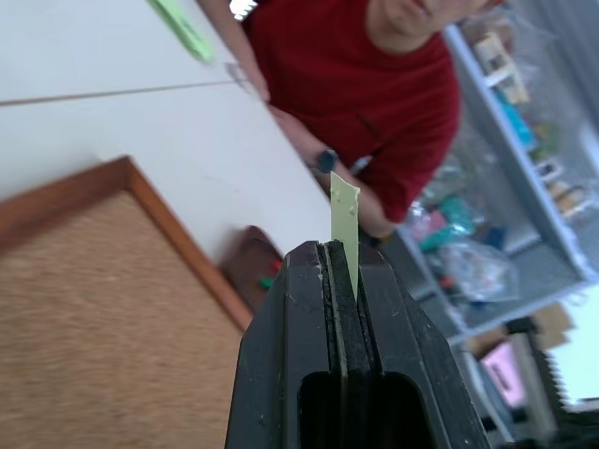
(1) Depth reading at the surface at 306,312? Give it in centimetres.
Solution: 6.6 centimetres
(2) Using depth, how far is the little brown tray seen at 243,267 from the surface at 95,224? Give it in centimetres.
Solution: 11.3 centimetres
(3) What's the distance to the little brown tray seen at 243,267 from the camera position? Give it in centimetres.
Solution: 27.9 centimetres
